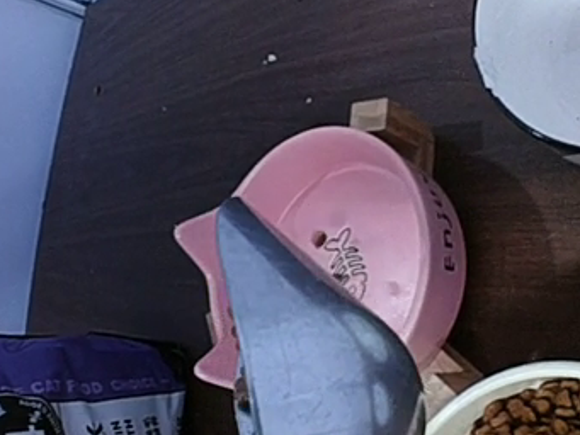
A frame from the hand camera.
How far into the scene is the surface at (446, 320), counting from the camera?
~23.2 cm
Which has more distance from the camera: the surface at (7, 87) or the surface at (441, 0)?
The surface at (7, 87)
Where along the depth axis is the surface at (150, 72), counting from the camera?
~50.2 cm
